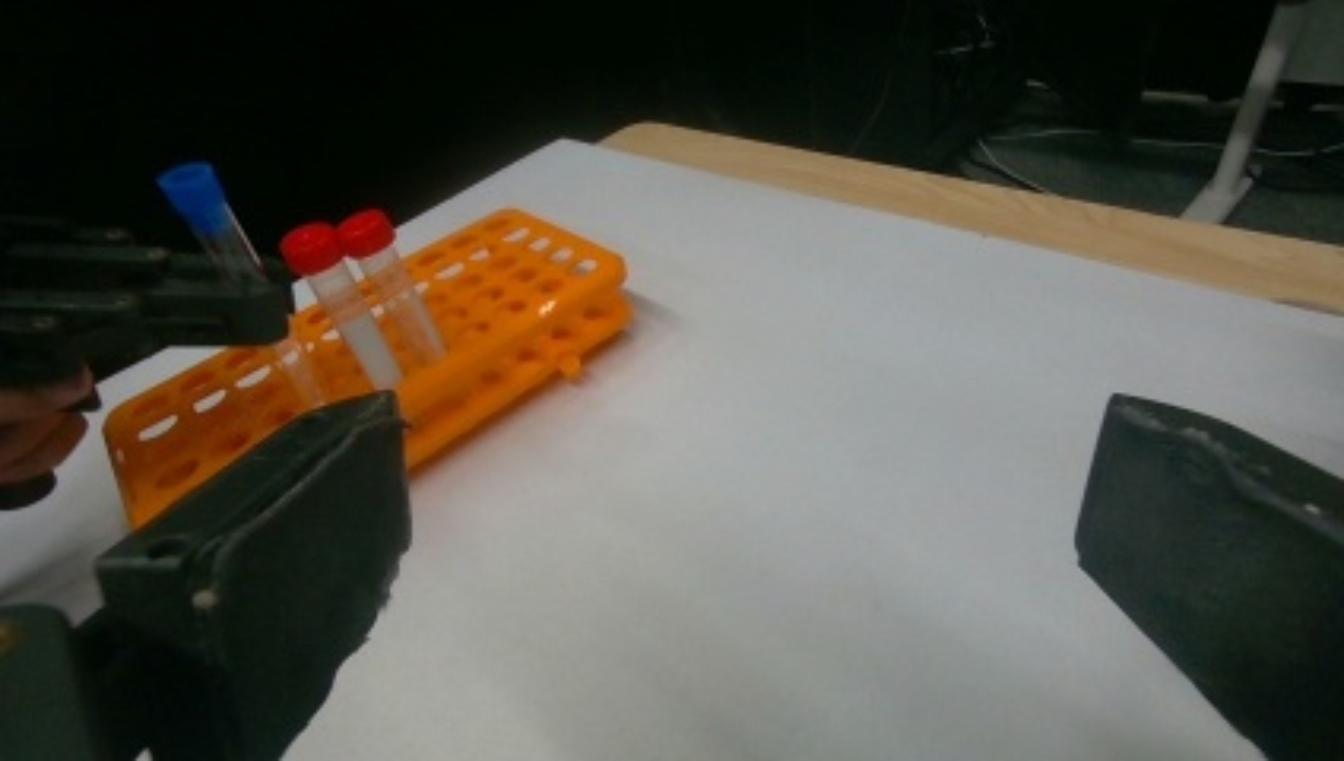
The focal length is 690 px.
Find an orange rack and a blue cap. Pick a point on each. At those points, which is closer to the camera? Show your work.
Orange rack: pixel (521, 283), depth ≈ 35.9 cm
Blue cap: pixel (188, 182), depth ≈ 23.5 cm
Depths: 23.5 < 35.9
Closer to the camera: blue cap
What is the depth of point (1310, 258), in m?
0.367
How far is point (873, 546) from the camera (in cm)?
26.1
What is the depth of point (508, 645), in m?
0.256
